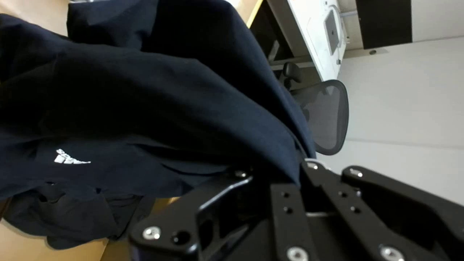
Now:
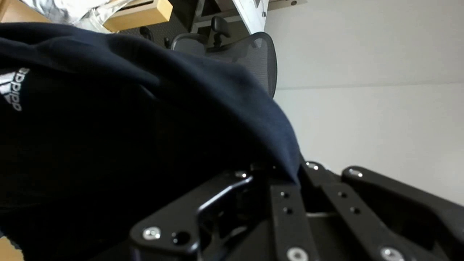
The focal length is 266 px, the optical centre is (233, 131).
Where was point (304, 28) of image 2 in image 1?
[383, 78]
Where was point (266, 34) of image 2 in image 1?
[339, 82]
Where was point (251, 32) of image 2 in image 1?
[323, 79]
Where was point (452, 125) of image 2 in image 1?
out of view
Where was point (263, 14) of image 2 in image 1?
[337, 62]
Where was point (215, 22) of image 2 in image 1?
[287, 67]
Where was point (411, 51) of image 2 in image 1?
out of view
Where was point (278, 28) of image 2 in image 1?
[352, 79]
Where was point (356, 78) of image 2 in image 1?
[445, 138]
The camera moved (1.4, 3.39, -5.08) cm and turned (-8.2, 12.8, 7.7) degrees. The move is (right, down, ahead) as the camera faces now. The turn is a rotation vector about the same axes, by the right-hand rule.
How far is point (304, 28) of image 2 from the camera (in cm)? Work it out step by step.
Same point in image 1: (383, 78)
Lens distortion: small
Corrected for the turn = (383, 78) rotated by (8.2, -12.8, -7.7) degrees = (307, 29)
Parallax in x = 307 - 304 = 3 px, too small to triangulate
Depth by eye ≈ 277.6 cm
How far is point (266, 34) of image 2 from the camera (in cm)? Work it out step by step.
Same point in image 1: (339, 82)
Lens distortion: small
Corrected for the turn = (339, 82) rotated by (8.2, -12.8, -7.7) degrees = (268, 36)
Parallax in x = 268 - 266 = 2 px, too small to triangulate
Depth by eye ≈ 219.2 cm
